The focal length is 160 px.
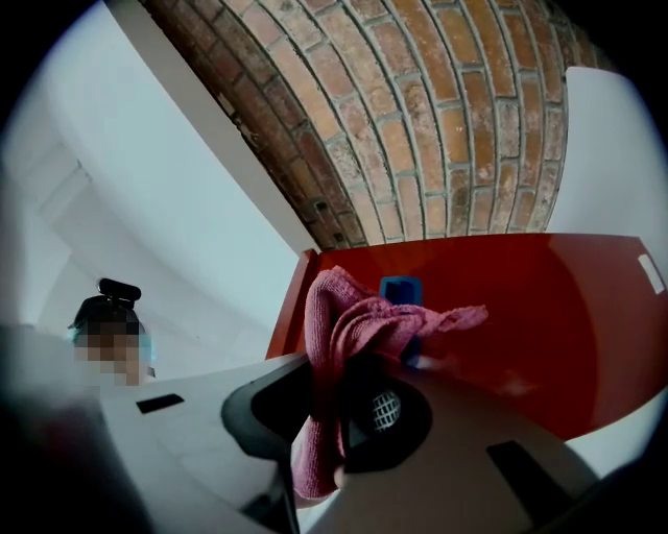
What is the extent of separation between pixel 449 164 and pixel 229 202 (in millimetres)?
495

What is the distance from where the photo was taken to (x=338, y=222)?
1.522 feet

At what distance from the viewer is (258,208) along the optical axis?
0.32 metres

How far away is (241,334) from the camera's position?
5.986 ft

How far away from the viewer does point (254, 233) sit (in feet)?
1.27

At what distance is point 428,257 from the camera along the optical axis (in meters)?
0.15

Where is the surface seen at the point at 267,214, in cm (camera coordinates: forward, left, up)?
(33.8, 14.4, 14.3)

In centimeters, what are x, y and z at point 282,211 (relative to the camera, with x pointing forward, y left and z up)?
(37.8, 12.2, 16.6)

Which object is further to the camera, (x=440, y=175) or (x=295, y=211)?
(x=295, y=211)

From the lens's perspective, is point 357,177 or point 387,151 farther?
point 357,177

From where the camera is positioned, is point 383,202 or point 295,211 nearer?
point 383,202

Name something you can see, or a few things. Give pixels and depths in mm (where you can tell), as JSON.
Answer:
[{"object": "red side wall", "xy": [553, 313]}, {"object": "blue fitting", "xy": [400, 289], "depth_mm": 142}, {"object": "cloth", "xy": [356, 324], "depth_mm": 94}]

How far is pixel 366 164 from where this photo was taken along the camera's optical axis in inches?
11.91

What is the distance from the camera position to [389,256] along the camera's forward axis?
0.17m

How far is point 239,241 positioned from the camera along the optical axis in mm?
443

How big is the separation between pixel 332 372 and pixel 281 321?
0.09m

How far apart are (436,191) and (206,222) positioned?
0.64m

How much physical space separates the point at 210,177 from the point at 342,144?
0.986 feet
